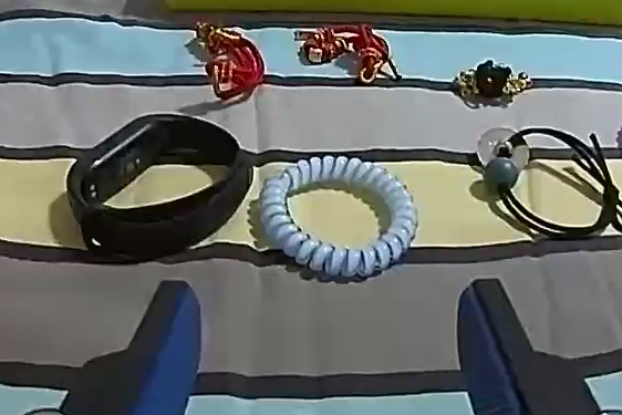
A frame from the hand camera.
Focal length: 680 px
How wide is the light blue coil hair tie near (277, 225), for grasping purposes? 0.053 m
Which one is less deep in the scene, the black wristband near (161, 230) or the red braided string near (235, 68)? the black wristband
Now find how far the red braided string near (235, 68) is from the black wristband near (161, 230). 0.103 m
